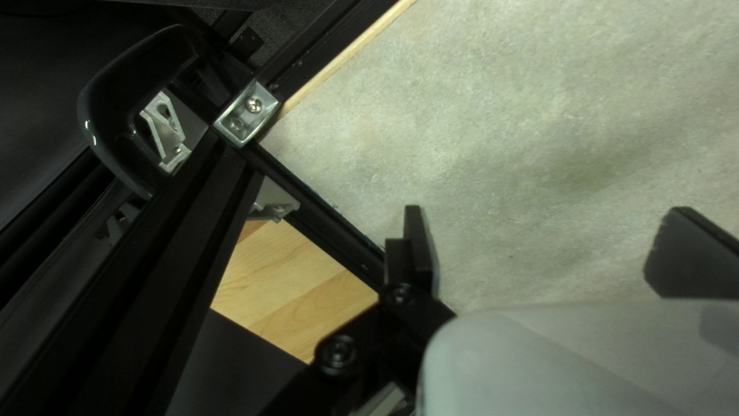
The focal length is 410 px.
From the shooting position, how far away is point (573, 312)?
80 mm

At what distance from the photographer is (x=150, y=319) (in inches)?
5.63

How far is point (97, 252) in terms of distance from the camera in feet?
1.709

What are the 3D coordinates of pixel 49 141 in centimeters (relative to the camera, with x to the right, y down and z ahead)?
(-43.8, -9.2, 56.3)

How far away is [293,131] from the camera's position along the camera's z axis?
24.4 cm

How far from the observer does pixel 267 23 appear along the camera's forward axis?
1.052 m

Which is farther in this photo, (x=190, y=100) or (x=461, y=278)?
(x=461, y=278)

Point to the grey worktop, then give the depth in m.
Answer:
[570, 100], 0.231 m

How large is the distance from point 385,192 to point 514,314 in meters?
0.195

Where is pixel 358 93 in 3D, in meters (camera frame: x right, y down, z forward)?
(-0.006, -0.064, 0.230)

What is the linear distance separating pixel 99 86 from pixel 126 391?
181 mm

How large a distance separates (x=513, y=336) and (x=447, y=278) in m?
0.254

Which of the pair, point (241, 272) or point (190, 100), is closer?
point (190, 100)

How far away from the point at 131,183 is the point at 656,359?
0.811 feet

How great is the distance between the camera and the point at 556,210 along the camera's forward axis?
0.280m

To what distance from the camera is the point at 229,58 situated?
1054 mm

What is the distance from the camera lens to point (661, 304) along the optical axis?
8.2cm

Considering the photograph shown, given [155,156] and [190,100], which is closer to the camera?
[190,100]
